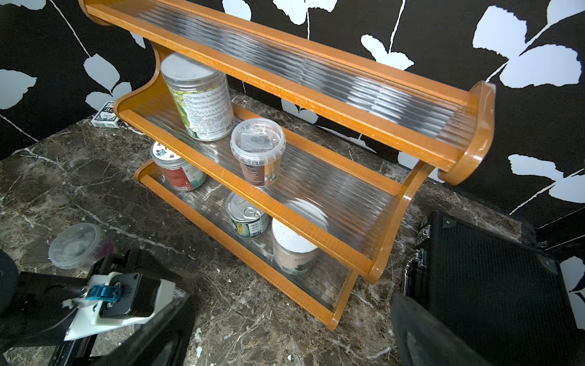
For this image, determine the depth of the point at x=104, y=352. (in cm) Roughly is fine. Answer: 31
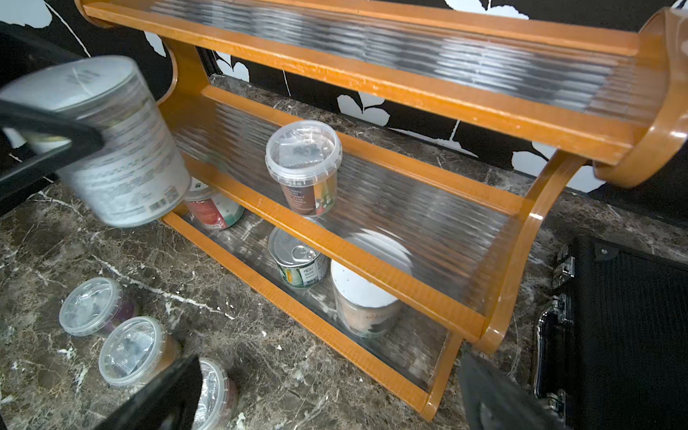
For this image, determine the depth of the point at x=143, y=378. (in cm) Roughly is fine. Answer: 28
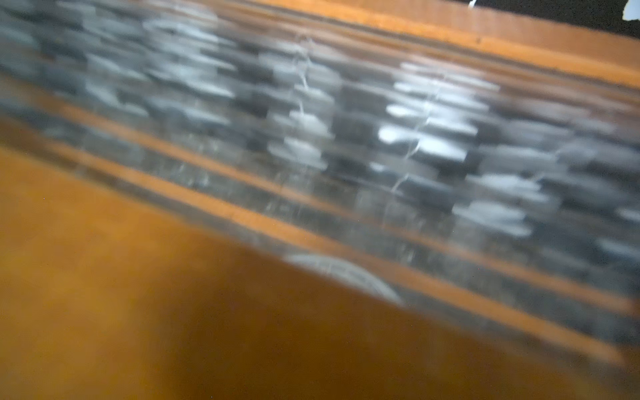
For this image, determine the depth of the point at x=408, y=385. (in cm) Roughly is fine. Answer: 8
